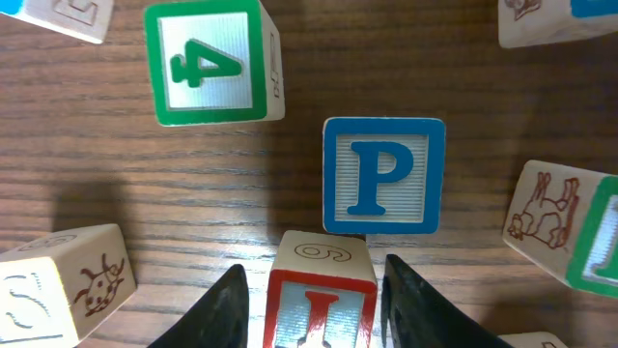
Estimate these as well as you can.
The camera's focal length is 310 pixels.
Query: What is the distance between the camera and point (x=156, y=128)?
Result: Maybe 4.5 inches.
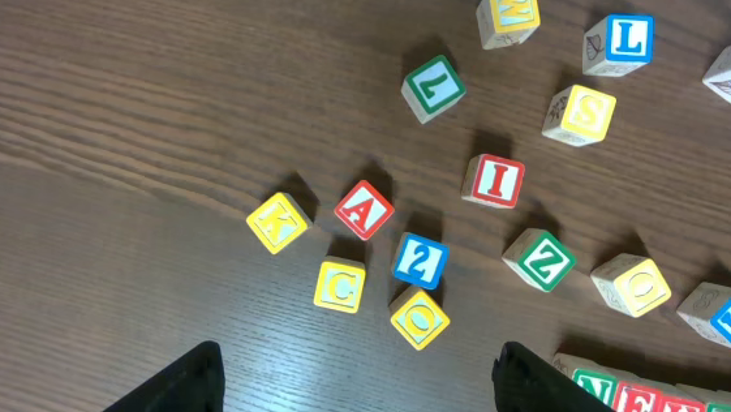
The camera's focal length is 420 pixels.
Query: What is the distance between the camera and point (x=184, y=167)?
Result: Maybe 12.0 inches.
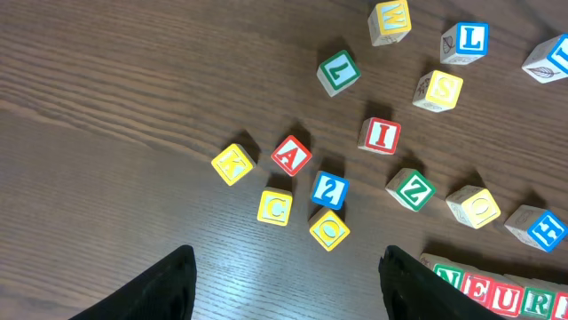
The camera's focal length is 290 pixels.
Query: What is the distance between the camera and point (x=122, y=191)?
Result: Maybe 12.2 inches.
